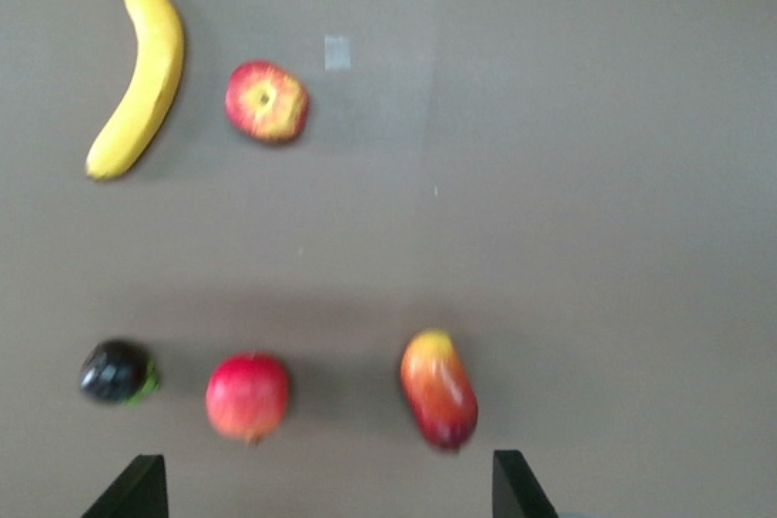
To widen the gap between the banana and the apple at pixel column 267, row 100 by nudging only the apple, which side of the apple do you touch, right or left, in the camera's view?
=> left
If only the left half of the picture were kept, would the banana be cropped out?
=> no
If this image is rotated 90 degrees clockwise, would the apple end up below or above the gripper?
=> above
